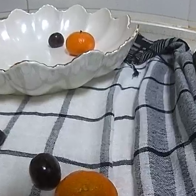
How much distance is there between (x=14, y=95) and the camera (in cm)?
28.1

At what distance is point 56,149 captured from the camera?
20.5 cm

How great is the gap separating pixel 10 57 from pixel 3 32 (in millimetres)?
67

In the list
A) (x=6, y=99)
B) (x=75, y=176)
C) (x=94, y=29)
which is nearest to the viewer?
(x=75, y=176)

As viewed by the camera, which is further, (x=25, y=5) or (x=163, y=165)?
(x=25, y=5)

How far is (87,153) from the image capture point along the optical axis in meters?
0.20

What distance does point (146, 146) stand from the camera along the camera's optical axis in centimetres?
19.0

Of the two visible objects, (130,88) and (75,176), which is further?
(130,88)

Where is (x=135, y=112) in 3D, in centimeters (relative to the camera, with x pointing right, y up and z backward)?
(4.1, -1.6, -24.1)

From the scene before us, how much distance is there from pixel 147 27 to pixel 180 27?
6.8 cm

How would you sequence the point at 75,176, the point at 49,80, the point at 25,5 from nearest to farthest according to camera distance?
the point at 75,176 → the point at 49,80 → the point at 25,5

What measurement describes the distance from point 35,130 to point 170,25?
13.62 inches

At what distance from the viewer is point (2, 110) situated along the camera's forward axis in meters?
0.26

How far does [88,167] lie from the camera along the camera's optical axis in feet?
0.62

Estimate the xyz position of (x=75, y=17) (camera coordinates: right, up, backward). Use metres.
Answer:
(-0.042, 0.161, -0.423)

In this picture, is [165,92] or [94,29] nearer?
[165,92]

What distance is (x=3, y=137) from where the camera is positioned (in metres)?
0.21

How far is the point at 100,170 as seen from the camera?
7.19 inches

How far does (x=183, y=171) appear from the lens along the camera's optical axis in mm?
165

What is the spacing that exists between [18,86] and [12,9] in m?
0.33

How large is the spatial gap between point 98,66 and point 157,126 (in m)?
0.09

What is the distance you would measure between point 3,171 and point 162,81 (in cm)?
22.7

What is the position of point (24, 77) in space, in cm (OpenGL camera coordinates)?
(-7.2, 2.2, -21.6)
